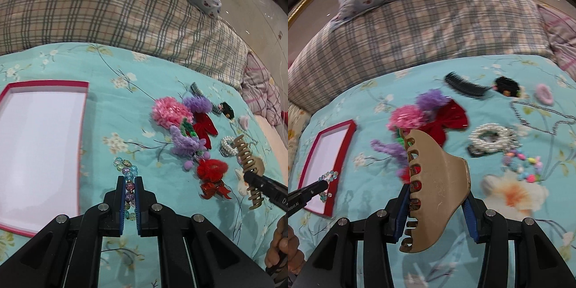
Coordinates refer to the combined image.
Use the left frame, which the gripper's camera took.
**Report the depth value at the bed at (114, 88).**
31.1 centimetres

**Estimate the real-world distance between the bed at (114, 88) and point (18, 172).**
27.5 centimetres

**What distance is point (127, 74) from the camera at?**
34.1 centimetres

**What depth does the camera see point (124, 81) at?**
33.2 centimetres

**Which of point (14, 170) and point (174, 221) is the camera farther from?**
point (14, 170)

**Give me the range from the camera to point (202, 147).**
23.8 centimetres

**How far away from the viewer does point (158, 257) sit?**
14.6 centimetres

